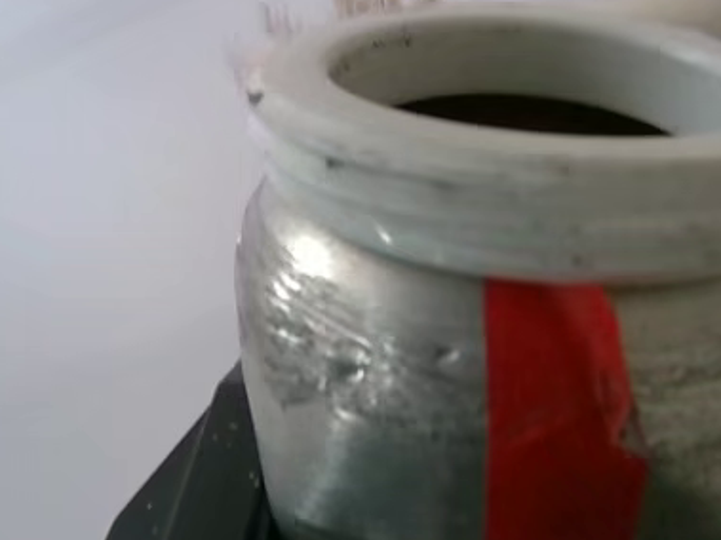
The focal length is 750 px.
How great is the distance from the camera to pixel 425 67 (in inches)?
2.62

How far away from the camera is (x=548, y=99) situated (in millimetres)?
69

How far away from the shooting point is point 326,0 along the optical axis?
0.545m

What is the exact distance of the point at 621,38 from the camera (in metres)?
0.064

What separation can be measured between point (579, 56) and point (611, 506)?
0.039 meters

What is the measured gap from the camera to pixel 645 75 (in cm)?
6.5

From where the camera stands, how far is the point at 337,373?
0.055m

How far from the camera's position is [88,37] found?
22.56 inches

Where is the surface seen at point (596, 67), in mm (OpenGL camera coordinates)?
(21, 18, -66)

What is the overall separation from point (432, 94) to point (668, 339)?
30mm

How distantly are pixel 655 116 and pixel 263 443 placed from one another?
0.145 feet

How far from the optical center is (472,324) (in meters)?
0.052

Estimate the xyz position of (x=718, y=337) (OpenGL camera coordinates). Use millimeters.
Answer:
(26, -5, -53)

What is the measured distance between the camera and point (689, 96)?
0.207 ft

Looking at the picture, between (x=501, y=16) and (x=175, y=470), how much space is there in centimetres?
4.9

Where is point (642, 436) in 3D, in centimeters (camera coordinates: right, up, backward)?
(2.0, -1.2, -5.2)
